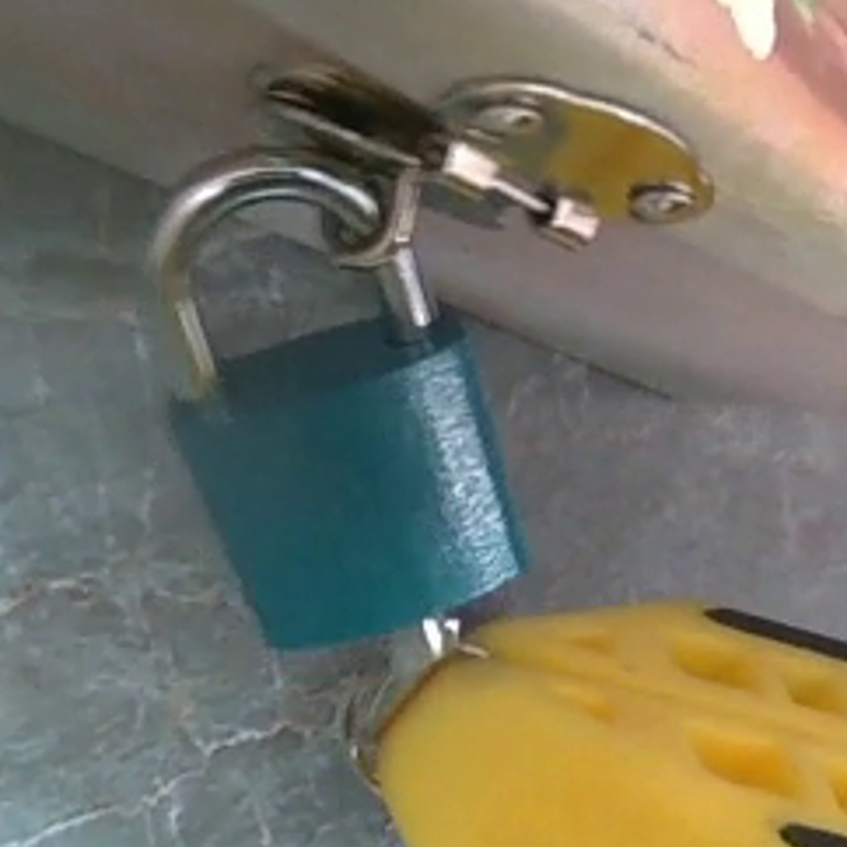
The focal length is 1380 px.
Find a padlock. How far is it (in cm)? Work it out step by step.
Position in the image: (344, 463)
Edge pixels: (254, 156), (390, 630)
Span in pixels = √((390 - 254)² + (630 - 156)²) = 493 px
Physical span ≈ 4.2 cm
Depth = focal length · physical span / span in pixels = 1380 · 4.2 / 493 = 11.8 cm
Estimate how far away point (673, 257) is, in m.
0.126
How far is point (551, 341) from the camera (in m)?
0.191
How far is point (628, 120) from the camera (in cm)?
9.0
